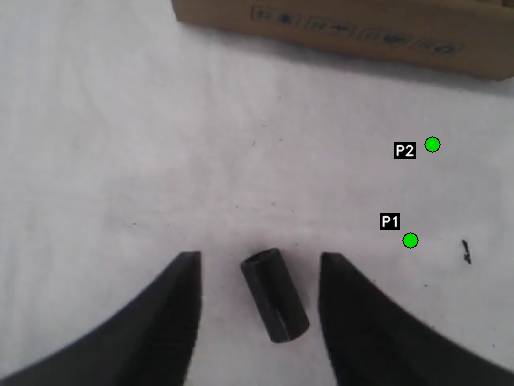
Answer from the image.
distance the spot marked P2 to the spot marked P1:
5.3 cm
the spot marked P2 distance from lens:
21.3 cm
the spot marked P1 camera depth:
20.6 cm
